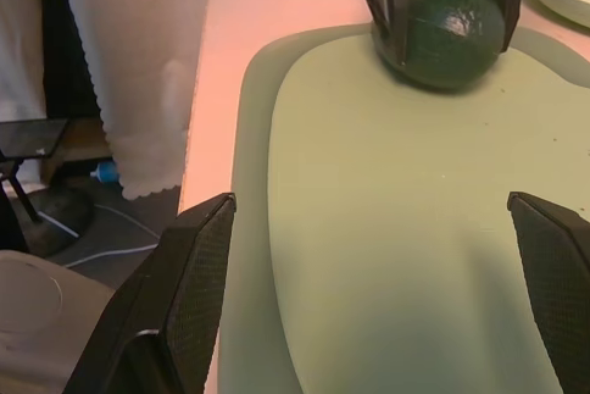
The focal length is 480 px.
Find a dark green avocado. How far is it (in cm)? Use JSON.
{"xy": [454, 22], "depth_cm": 26.3}
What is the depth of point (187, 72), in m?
1.098
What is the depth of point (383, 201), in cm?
22.3
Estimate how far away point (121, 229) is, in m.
1.184
